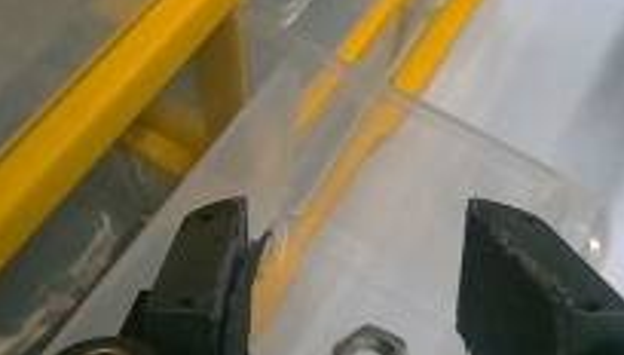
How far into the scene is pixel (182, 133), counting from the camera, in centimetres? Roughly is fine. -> roughly 22 centimetres
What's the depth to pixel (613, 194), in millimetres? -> roughly 366 millimetres
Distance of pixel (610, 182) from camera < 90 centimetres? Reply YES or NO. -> YES
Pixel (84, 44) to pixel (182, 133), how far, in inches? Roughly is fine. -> roughly 4 inches
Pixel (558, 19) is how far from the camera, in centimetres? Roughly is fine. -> roughly 43 centimetres
